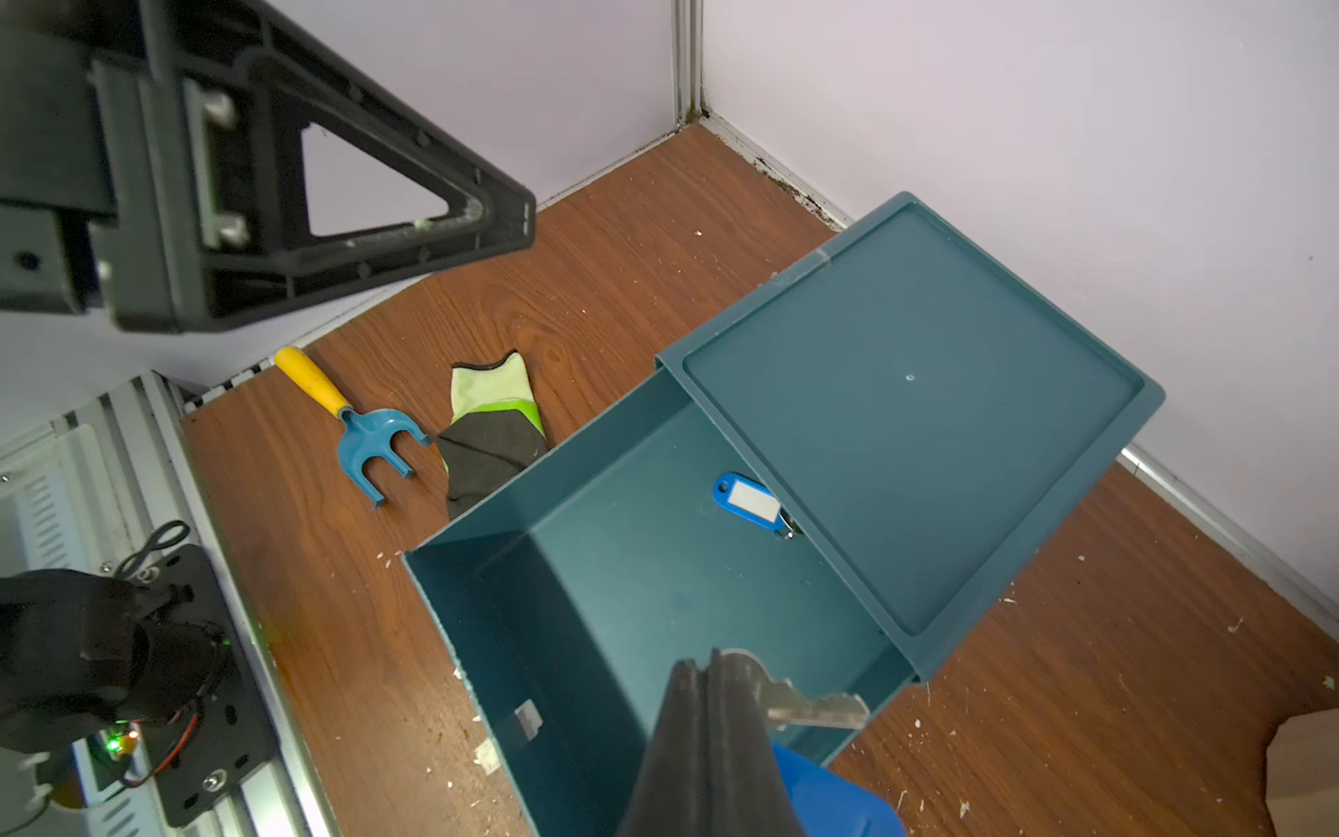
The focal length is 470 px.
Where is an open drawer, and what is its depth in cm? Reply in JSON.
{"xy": [506, 581], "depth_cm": 38.8}
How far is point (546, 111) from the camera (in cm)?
58.1
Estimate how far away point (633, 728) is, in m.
0.34
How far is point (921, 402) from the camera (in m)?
0.27
